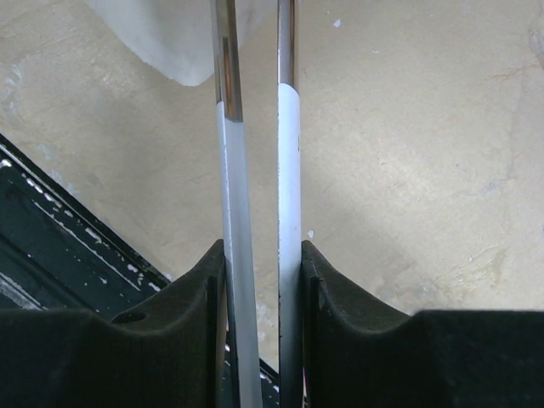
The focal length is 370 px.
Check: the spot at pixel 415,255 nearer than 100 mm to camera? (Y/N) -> N
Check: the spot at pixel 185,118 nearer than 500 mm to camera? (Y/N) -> Y
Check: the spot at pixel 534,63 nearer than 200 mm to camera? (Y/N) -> N
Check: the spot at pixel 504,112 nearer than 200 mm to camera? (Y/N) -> N
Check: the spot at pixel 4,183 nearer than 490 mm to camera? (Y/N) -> Y
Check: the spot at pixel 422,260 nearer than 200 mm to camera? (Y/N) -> N
